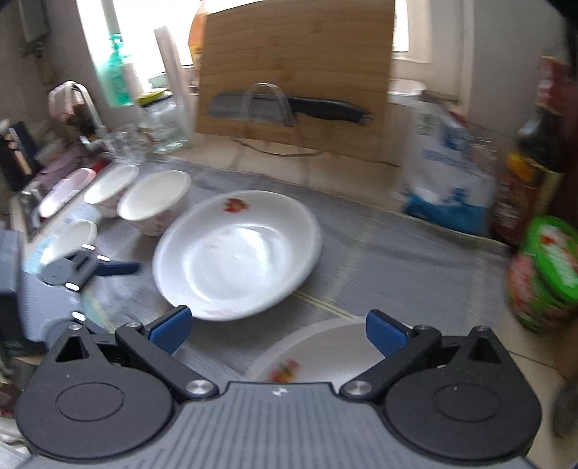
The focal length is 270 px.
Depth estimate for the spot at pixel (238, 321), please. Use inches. approx. 9.7 in
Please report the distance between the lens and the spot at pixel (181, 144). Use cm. approx. 57.6 cm
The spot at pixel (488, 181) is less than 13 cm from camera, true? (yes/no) no
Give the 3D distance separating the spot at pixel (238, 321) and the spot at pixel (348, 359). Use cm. approx. 10.7 cm
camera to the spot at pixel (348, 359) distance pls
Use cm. approx. 19.8 cm
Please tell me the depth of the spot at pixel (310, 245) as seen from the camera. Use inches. approx. 10.1 in
